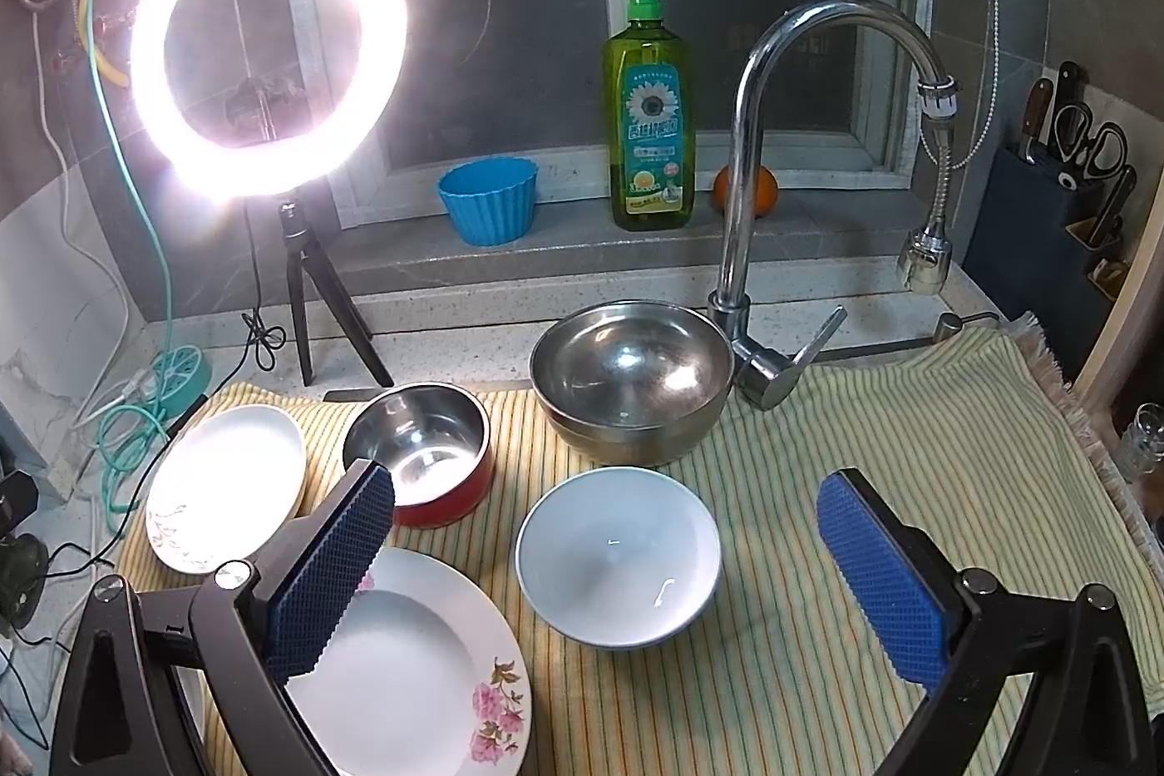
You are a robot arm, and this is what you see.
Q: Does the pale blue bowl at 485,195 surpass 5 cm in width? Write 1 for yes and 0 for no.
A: 1
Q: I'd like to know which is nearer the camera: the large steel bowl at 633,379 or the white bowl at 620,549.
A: the white bowl
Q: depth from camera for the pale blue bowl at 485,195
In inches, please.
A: roughly 19.6 in
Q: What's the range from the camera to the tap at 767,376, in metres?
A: roughly 0.384 m
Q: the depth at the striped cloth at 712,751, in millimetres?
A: roughly 203 mm
